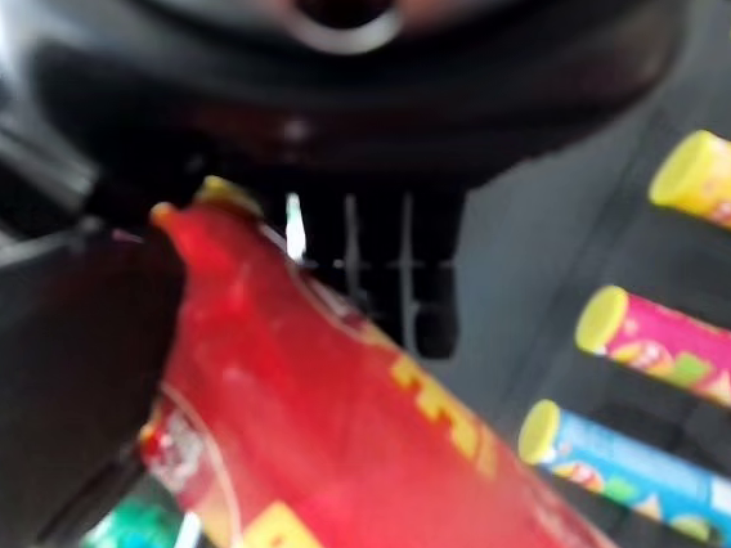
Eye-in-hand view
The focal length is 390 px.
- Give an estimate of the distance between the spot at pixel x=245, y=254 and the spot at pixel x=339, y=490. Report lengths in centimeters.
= 5.5
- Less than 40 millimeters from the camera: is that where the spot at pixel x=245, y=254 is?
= no
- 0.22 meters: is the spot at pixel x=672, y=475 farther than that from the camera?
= yes
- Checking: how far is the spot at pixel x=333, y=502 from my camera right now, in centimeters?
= 7.5
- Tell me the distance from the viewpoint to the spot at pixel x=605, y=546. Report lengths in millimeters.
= 91
